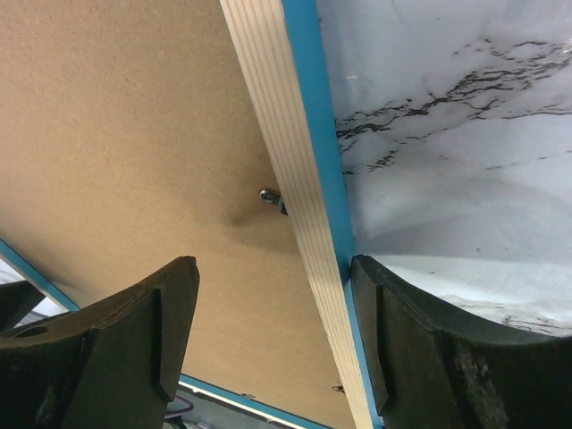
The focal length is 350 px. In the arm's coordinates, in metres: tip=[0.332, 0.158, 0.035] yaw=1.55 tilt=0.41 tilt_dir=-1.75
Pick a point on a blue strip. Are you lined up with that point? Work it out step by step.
Blue strip: at (300, 12)
Where the gripper would land: (286, 239)
Error right in the image: about 0.006 m
Error up in the image: about 0.094 m
Image right, in the arm's axes = (cos(yaw), sin(yaw)) = (cos(1.55), sin(1.55)) = (0.021, 1.000)
Image up, in the arm's axes = (-sin(yaw), cos(yaw)) = (-1.000, 0.021)
Move = error right * image right + error up * image up = 0.006 * (0.021, 1.000) + 0.094 * (-1.000, 0.021) = (-0.094, 0.008) m
Goal = tip + move = (0.332, 0.158) + (-0.094, 0.008) = (0.238, 0.166) m
Length of the move = sqrt((-0.094)^2 + 0.008^2) = 0.094 m
Lined up (within 0.02 m)? 0.094 >= 0.02, so no
